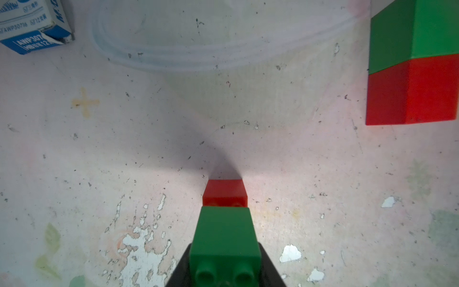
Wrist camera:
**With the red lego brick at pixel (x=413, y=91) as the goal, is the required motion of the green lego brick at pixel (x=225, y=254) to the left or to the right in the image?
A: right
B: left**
A: right

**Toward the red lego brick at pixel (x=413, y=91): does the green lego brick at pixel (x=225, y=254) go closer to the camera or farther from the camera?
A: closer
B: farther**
B: farther

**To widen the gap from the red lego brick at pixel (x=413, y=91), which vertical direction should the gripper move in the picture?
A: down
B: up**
A: down

